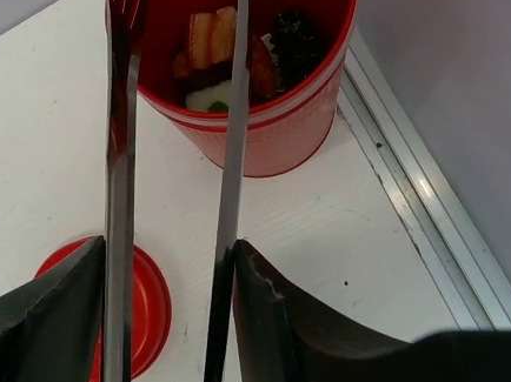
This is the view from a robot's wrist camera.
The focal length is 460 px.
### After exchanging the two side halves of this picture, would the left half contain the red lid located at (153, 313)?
no

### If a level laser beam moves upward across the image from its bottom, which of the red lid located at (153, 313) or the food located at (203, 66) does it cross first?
the red lid

